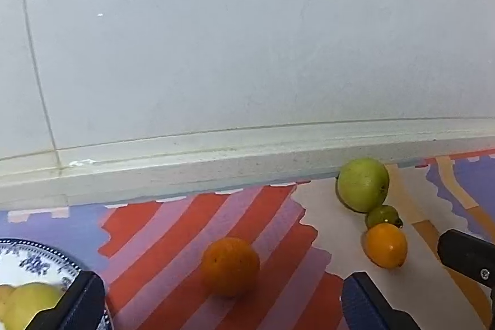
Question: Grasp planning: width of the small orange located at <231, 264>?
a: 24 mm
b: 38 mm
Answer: b

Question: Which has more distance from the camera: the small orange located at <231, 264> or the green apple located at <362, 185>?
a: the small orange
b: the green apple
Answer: b

